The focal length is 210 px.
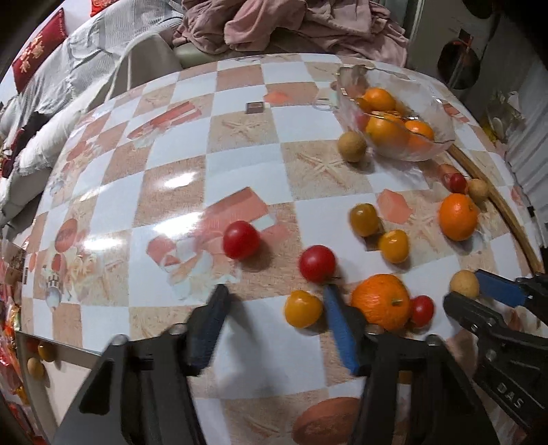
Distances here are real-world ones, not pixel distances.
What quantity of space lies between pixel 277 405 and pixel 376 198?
0.162 meters

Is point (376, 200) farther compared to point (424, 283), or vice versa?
point (376, 200)

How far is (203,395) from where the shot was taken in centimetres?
9.9

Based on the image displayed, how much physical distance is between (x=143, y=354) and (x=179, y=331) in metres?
0.019

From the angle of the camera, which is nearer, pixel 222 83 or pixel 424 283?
pixel 424 283

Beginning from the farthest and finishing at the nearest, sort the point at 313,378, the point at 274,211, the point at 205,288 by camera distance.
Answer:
the point at 274,211, the point at 205,288, the point at 313,378

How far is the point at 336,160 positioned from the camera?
0.543 ft

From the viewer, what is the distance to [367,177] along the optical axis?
0.158 meters

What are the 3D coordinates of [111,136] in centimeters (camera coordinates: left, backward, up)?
(23.1, -20.4, 13.6)

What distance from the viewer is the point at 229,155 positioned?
0.559 ft

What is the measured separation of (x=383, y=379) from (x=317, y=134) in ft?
0.625

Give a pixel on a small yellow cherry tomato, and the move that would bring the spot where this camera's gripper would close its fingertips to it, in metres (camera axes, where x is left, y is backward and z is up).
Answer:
(303, 309), offset (-0.015, 0.025, -0.005)

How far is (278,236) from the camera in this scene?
0.459ft

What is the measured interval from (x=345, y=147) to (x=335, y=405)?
0.601 ft

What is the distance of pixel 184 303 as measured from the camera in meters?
0.123

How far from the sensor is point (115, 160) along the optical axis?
18.2 cm

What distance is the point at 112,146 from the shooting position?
0.637 feet

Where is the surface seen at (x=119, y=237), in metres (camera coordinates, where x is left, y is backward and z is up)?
(0.133, -0.143, -0.003)
